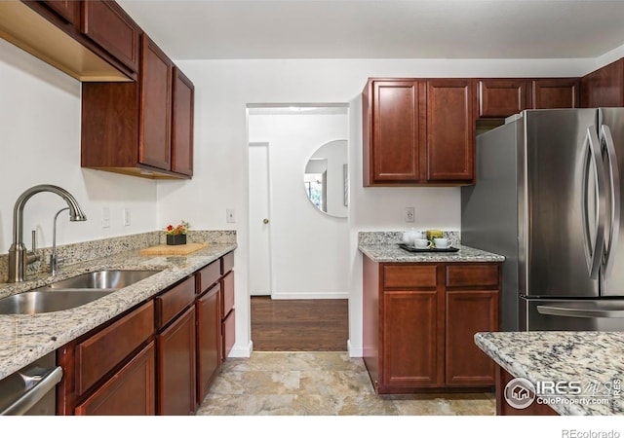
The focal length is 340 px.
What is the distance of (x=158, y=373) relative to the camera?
4.61 ft

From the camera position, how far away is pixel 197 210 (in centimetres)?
278

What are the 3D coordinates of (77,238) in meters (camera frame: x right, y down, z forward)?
(-1.30, 0.11, 1.86)

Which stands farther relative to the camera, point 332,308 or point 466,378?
point 332,308

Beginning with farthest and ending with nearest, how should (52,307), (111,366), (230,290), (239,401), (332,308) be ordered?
(332,308)
(230,290)
(239,401)
(52,307)
(111,366)

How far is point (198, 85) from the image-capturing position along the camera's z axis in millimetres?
2754

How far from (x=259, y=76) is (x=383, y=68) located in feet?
3.33

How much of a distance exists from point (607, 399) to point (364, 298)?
2171mm

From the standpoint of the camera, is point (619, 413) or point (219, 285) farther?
point (219, 285)

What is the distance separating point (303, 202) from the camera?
14.2 feet

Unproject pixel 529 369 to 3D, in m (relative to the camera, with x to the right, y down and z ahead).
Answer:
(0.41, 0.28, 0.63)

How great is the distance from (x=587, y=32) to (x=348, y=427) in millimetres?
3063

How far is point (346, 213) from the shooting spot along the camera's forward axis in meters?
4.29

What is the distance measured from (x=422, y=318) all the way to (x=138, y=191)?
2193 mm

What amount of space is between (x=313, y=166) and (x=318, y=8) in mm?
2347

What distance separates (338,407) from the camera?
2.04 meters

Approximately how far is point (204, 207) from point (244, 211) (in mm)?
336

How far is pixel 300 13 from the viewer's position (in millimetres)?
2078

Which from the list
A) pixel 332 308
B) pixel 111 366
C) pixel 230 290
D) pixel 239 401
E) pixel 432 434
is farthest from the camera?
pixel 332 308

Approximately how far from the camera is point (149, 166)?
6.55 ft

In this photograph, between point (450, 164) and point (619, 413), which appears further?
point (450, 164)

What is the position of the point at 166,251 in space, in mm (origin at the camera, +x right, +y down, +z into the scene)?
(-961, 215, 2213)

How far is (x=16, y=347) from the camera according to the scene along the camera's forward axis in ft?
2.49
